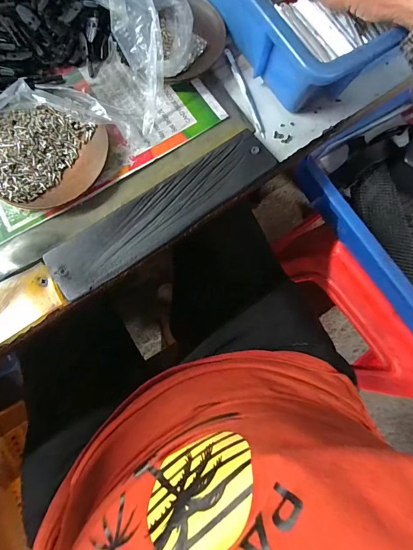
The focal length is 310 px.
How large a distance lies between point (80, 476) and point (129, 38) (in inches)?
16.85

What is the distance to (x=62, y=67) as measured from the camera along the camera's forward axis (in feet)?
0.95

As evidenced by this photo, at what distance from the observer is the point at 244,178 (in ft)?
0.94

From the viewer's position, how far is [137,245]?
0.27 m

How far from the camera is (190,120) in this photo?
298 mm

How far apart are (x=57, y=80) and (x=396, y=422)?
1.14 metres

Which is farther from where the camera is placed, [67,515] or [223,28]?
[67,515]

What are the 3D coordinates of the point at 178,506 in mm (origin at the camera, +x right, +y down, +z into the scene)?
(-20, 144, 222)

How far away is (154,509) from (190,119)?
1.046ft

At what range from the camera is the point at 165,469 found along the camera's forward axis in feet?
0.84

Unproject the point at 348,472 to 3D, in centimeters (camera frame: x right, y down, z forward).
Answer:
(7.7, 10.7, 19.9)

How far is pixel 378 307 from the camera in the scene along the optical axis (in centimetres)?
45.5

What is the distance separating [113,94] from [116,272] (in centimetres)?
18.5

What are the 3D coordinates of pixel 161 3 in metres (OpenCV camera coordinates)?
(-0.043, -0.263, 0.267)

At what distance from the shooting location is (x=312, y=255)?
0.50 m

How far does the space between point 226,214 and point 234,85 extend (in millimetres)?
185

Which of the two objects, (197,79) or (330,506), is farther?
(197,79)

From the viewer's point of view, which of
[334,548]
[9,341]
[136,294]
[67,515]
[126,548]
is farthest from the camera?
[136,294]

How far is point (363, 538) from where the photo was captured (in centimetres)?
16.8

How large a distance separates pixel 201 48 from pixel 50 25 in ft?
0.51

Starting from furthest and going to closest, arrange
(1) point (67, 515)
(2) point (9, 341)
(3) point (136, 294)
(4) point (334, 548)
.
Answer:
(3) point (136, 294), (1) point (67, 515), (2) point (9, 341), (4) point (334, 548)

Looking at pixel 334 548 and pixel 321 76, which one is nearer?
pixel 334 548

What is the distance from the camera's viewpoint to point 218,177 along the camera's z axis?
0.931 ft
